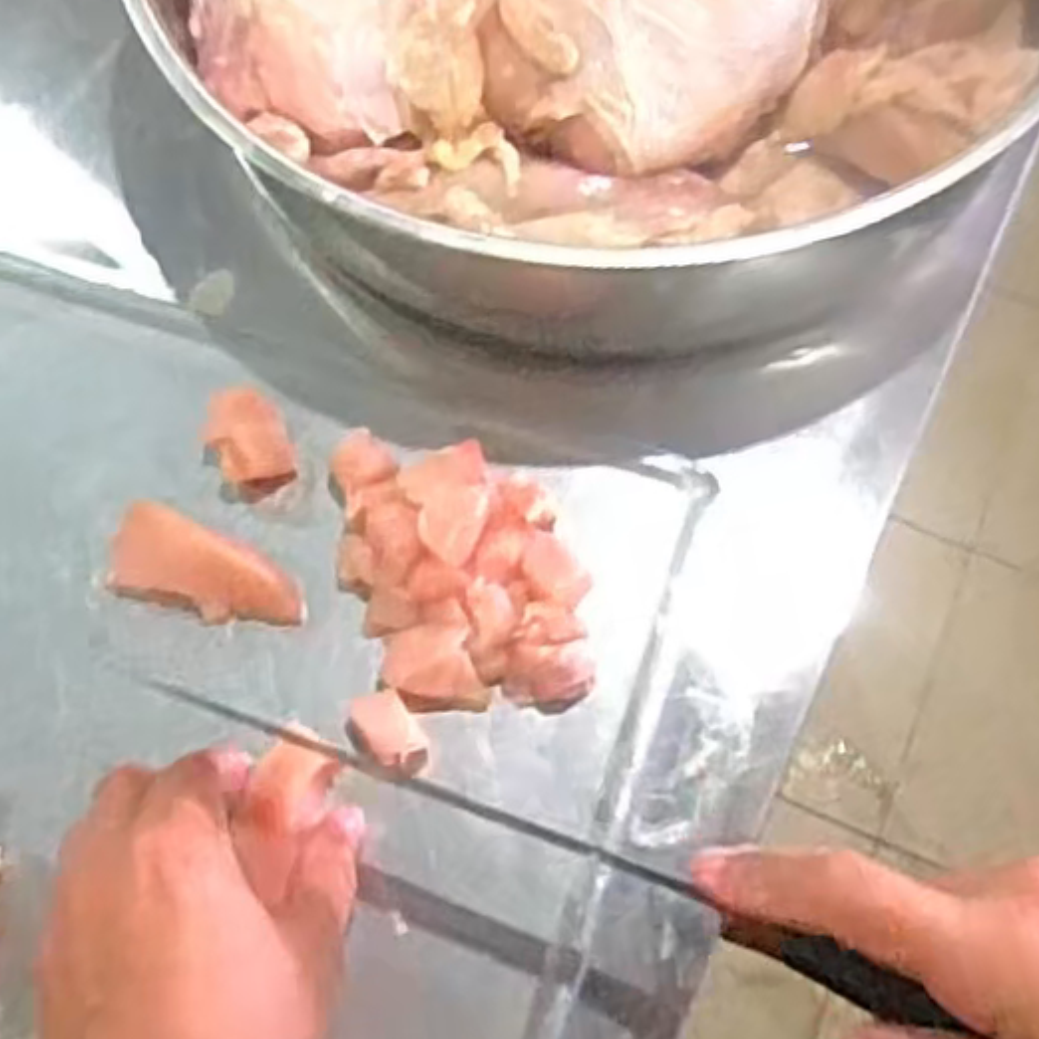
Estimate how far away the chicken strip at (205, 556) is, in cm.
43.6
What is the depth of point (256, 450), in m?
0.452
